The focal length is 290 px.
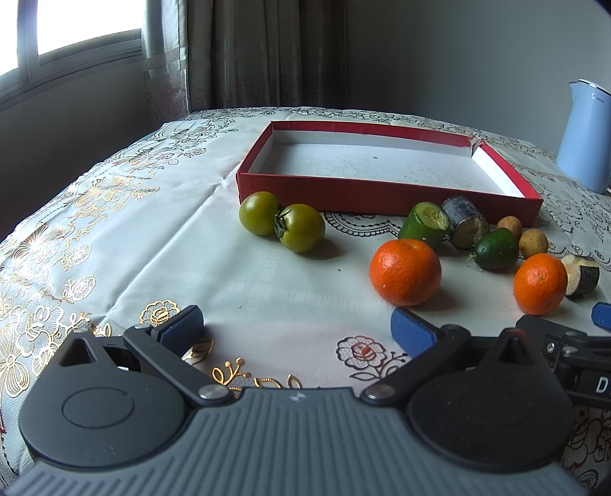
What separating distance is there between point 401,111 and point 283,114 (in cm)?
83.2

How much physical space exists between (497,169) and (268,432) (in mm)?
399

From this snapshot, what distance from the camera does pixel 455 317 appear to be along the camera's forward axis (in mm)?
153

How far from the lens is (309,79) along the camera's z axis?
1.075 metres

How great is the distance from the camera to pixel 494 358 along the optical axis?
6.2cm

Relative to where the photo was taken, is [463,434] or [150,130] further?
[150,130]

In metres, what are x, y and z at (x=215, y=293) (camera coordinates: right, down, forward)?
(-0.052, 0.033, 0.172)

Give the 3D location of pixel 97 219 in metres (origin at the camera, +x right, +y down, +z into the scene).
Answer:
(-0.214, -0.025, 0.250)

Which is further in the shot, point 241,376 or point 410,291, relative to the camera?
point 410,291

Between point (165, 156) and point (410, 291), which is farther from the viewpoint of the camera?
point (165, 156)

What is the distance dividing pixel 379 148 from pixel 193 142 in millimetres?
292

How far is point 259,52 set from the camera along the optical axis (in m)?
0.746

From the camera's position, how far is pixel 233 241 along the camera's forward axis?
216 mm

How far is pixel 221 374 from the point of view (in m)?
0.125

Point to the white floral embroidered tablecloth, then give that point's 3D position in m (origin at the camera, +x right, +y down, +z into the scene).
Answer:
(172,244), at (-0.100, 0.002, 0.213)

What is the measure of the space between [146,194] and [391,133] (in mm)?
330

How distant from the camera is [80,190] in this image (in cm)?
31.2

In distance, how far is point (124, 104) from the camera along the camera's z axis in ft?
2.110
